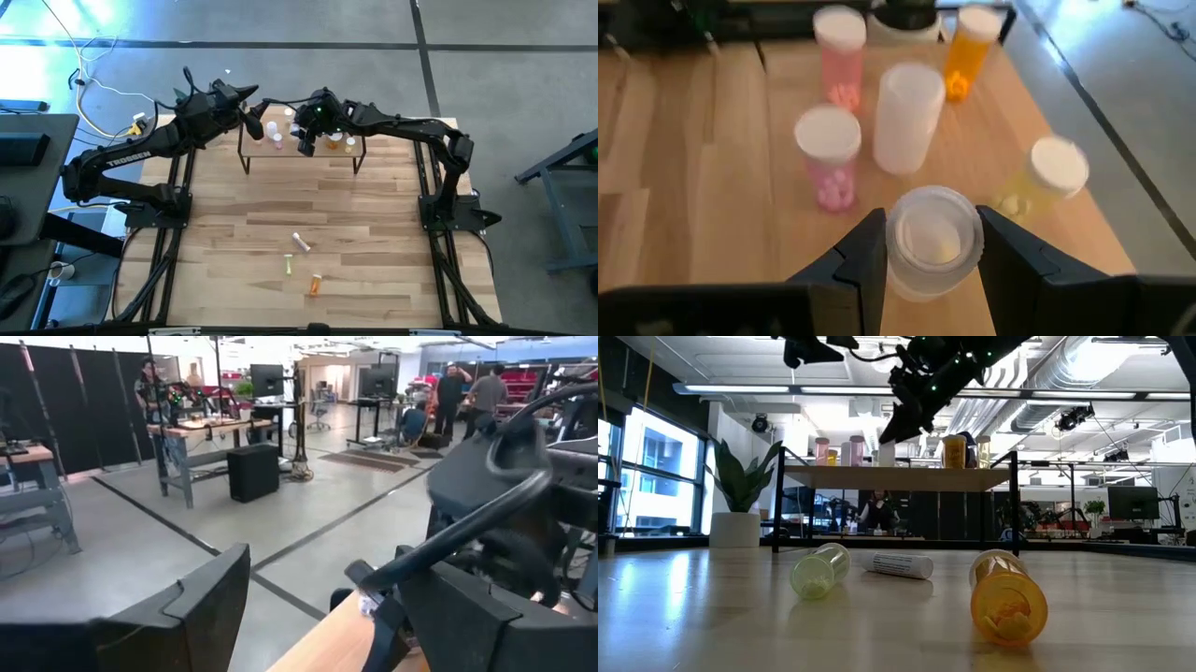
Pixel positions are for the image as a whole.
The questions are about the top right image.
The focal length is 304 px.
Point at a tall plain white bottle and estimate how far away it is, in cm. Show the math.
Location: (904, 116)
Edge pixels: (875, 114), (937, 122)
Size in pixels = sqrt((937 - 875)^2 + (122 - 114)^2) = 63 px
Actual size ≈ 3.2 cm
Depth = focal length * actual size / size in pixels = 304 * 3.2 / 63 = 15.4 cm
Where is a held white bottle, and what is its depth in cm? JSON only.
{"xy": [933, 237], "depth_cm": 9.6}
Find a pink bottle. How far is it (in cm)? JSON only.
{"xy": [828, 153], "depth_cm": 11.9}
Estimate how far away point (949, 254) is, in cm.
9.4
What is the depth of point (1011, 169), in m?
0.205
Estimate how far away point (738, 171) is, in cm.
33.2
